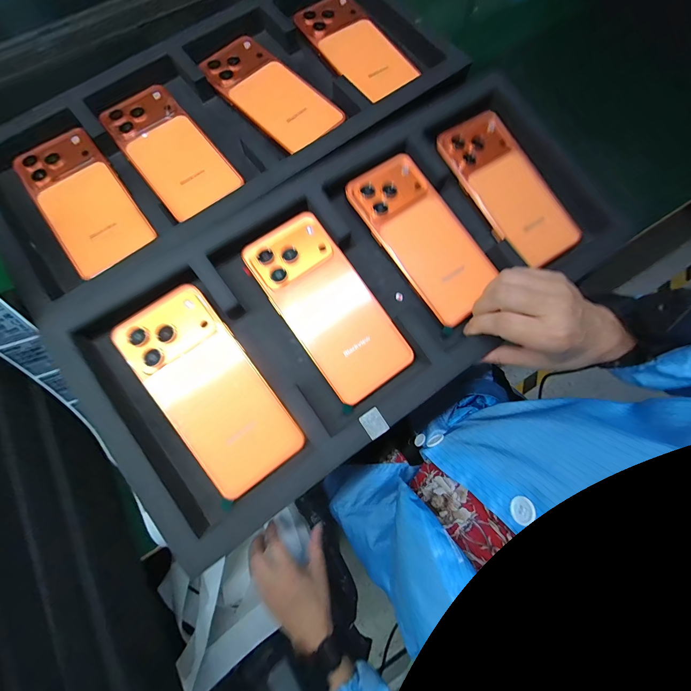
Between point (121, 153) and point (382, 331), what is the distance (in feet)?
1.04

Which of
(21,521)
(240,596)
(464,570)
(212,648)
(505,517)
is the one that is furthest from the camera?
(240,596)

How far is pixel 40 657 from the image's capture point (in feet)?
0.79

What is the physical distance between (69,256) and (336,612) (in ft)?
1.78

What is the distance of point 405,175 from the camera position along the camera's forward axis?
0.29m

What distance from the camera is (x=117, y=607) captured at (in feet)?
0.99

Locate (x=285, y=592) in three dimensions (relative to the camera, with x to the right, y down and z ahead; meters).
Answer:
(-0.073, 0.300, 0.372)

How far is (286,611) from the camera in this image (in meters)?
0.37

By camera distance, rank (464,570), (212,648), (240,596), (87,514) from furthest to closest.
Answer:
(240,596) > (212,648) > (87,514) > (464,570)

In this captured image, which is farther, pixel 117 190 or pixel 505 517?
pixel 117 190

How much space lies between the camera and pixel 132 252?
275 mm

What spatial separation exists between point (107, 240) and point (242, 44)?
26.4cm

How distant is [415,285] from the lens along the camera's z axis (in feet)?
0.91

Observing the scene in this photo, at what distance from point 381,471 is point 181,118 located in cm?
50.8

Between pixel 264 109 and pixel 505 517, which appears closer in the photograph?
pixel 505 517

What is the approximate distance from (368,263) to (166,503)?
0.25 metres

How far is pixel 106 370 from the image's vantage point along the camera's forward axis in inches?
9.66

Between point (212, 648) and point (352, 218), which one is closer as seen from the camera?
point (352, 218)

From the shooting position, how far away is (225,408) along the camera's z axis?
0.806 ft

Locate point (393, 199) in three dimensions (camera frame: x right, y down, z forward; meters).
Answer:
(0.045, -0.137, 0.289)

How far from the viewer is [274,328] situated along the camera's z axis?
26.9 centimetres

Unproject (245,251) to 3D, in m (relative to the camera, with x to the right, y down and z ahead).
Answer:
(-0.087, -0.082, 0.265)

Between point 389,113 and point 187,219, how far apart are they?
0.22 meters
